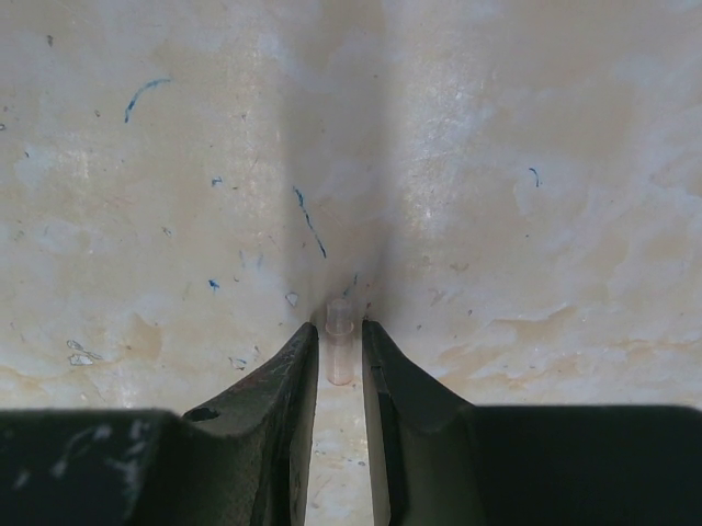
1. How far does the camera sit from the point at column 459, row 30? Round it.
~10 centimetres
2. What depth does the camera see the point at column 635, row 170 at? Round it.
~12 centimetres
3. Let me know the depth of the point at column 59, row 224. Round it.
~13 centimetres
